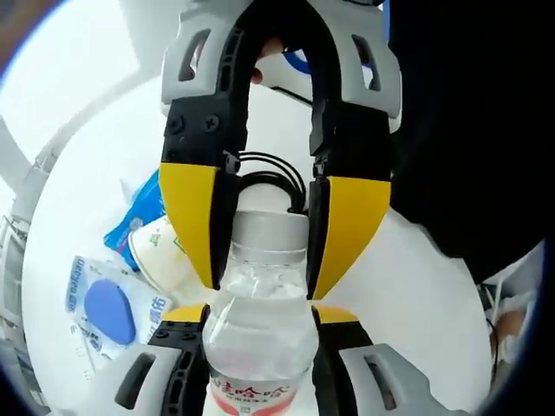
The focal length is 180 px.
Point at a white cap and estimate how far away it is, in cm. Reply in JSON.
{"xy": [266, 231], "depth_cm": 7.0}
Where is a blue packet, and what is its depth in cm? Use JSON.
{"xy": [147, 208], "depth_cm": 19.0}
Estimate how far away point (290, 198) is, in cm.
23.0
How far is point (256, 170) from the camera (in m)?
0.26
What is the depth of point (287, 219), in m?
0.07
